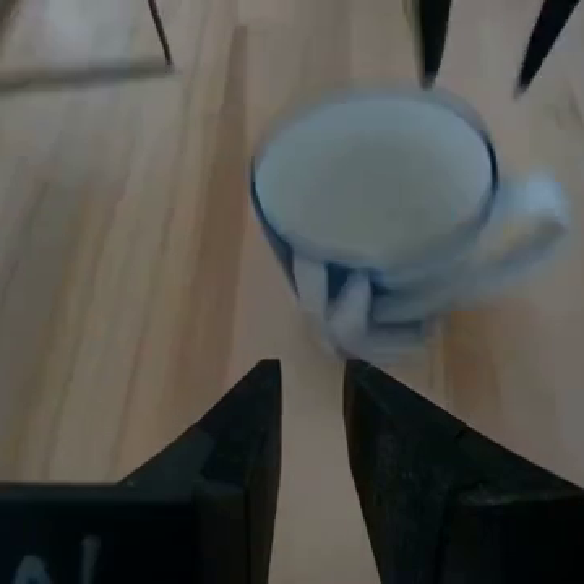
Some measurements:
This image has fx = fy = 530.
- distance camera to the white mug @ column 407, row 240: 17.0 centimetres
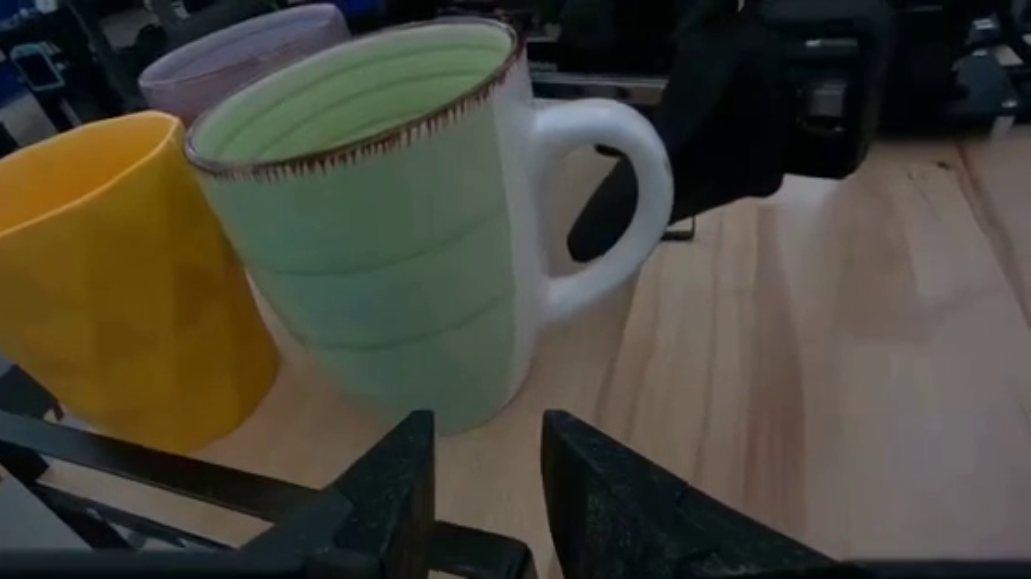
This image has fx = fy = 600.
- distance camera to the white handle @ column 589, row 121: 14.4 centimetres
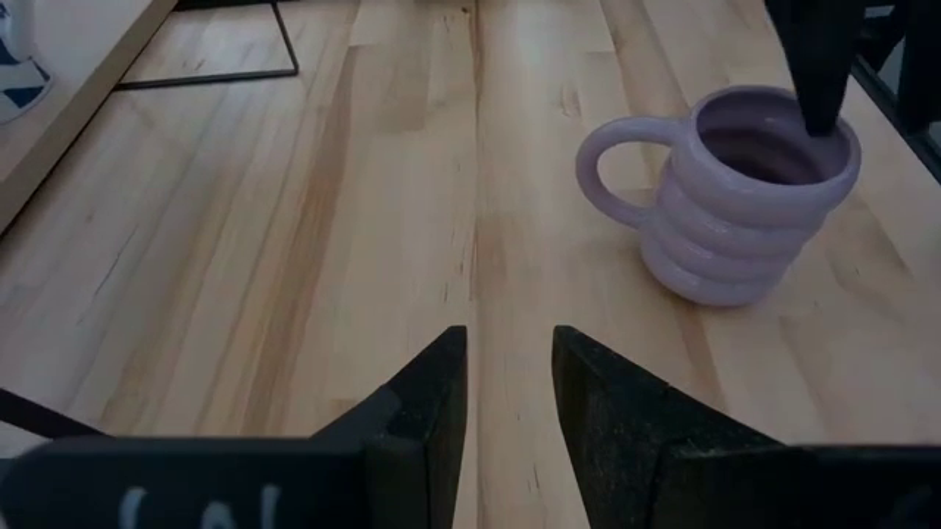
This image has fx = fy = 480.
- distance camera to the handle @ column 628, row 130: 25.6 centimetres
